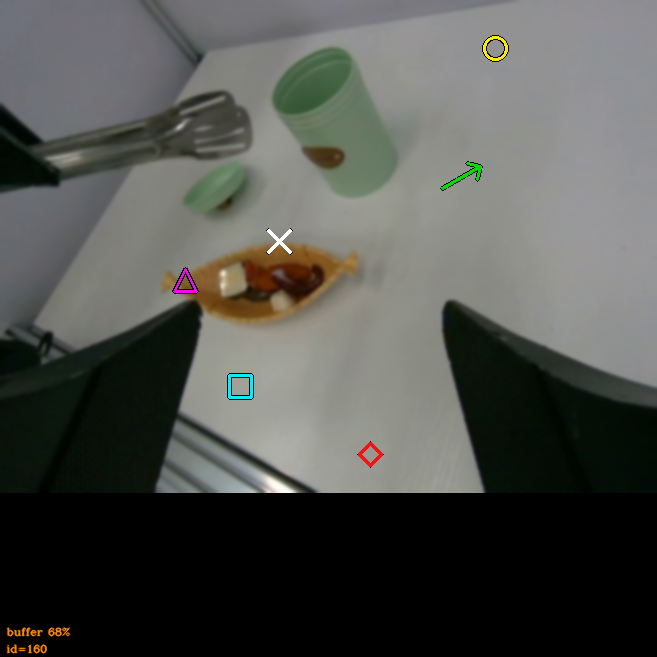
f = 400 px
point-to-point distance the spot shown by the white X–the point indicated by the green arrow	28.2 cm.
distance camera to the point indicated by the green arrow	48.3 cm.
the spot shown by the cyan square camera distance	48.6 cm.
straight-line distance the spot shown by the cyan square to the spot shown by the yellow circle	57.2 cm.
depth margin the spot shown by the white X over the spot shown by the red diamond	18.3 cm.
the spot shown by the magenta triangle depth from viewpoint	55.0 cm.
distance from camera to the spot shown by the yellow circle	56.2 cm.
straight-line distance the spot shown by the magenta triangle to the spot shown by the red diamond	32.8 cm.
